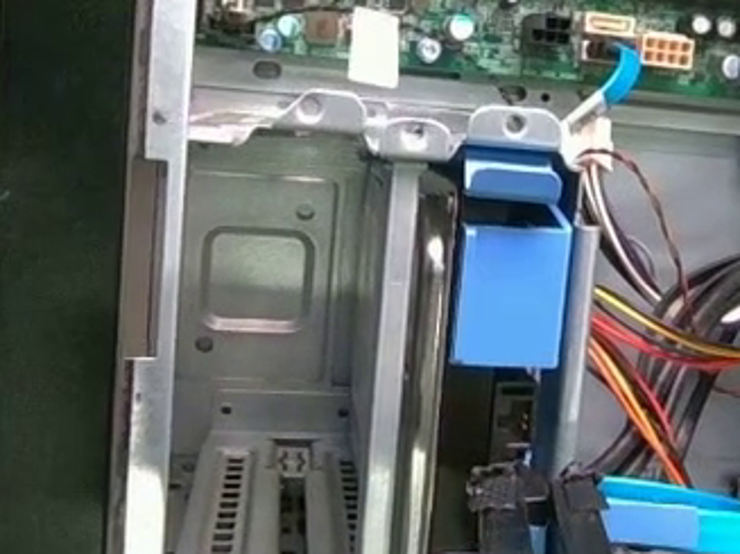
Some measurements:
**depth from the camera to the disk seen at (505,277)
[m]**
0.165m.

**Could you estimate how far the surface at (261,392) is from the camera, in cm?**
32.8cm.

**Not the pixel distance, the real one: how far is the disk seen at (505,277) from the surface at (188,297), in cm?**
17.7cm.

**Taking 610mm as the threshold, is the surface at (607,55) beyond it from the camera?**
No.

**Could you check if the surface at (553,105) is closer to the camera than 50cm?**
Yes.

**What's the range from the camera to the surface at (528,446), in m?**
0.177m.

